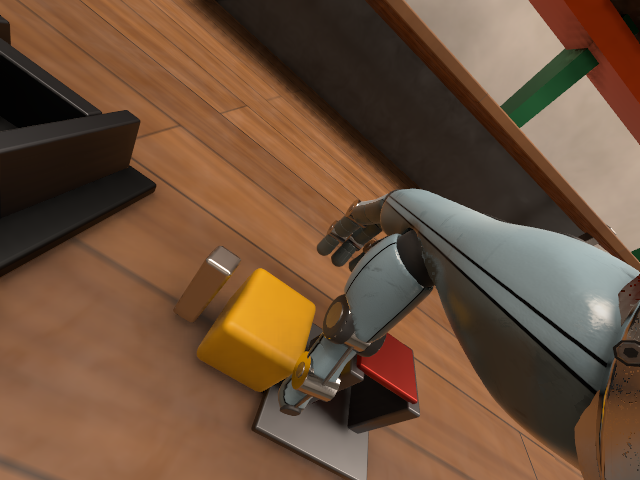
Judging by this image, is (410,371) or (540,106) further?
(540,106)

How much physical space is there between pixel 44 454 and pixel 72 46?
0.396m

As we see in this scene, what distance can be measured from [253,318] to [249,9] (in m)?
1.055

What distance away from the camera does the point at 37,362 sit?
0.134 meters

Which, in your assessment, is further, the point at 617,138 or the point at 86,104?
the point at 617,138

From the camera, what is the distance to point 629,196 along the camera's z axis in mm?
2250

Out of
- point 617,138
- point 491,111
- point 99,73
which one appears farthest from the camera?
point 617,138

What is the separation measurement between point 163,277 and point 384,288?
0.175m

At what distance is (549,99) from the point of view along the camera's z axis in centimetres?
133.3

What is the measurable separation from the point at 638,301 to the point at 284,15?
108.0cm

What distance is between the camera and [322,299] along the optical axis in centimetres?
29.4

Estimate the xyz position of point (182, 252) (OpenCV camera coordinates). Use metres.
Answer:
(-0.118, 0.011, 0.222)

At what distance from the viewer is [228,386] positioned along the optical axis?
18.1 centimetres

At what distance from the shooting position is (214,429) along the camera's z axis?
0.162 m

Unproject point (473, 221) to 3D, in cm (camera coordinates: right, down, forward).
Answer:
(5.0, -0.6, 8.4)

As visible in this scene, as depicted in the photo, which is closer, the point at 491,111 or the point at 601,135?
the point at 491,111

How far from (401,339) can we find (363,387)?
14.7 cm

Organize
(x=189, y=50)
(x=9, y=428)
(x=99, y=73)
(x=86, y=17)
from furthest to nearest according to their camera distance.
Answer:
(x=189, y=50) → (x=86, y=17) → (x=99, y=73) → (x=9, y=428)

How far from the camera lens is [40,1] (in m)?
0.308

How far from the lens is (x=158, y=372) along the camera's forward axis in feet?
0.532

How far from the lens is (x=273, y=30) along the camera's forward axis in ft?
2.796

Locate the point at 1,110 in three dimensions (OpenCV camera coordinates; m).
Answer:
(-0.224, -0.091, 0.182)

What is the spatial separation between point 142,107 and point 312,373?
35.1cm
